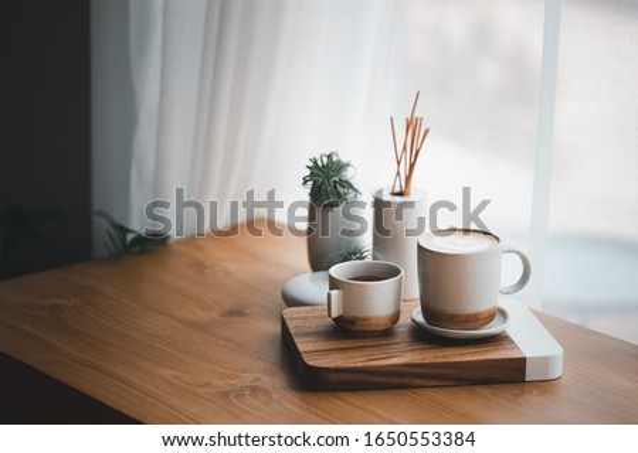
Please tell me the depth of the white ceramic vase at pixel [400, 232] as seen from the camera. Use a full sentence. From the viewpoint of this photo, the white ceramic vase at pixel [400, 232] is 159.1 cm away.
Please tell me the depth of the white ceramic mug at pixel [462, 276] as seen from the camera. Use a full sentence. From the viewpoint of this photo, the white ceramic mug at pixel [462, 276] is 141.8 cm away.
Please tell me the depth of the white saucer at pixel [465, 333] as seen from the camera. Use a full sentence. From the viewpoint of this photo, the white saucer at pixel [465, 333] is 143.3 cm away.
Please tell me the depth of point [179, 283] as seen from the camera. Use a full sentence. From the viewpoint of this photo, point [179, 283] is 169.5 cm away.
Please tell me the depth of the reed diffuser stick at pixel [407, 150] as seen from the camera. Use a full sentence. From the viewpoint of this photo, the reed diffuser stick at pixel [407, 150] is 178.7 cm away.
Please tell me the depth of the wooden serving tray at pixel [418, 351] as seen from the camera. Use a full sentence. From the viewpoint of this photo, the wooden serving tray at pixel [418, 351] is 142.8 cm away.
